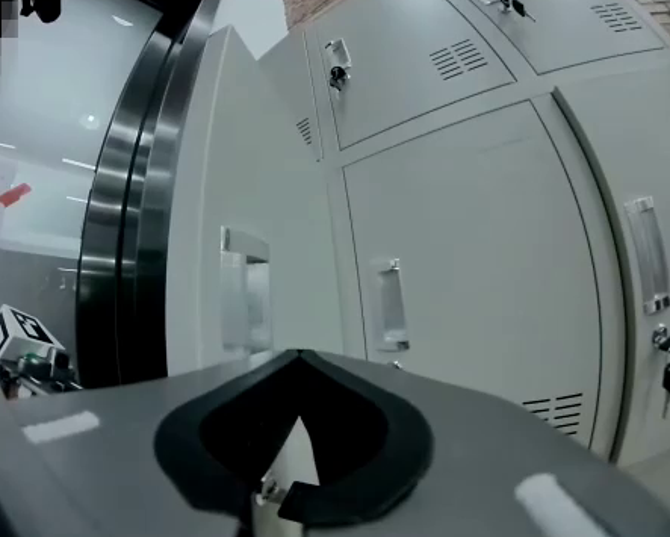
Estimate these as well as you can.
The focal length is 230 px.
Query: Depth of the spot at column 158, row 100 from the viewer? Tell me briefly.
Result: I'd say 49.6 centimetres.
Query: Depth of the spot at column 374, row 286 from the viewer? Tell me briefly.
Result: I'd say 28.8 centimetres.
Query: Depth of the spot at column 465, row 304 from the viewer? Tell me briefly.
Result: I'd say 23.3 centimetres.
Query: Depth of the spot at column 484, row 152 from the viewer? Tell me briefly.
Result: I'd say 21.9 centimetres.
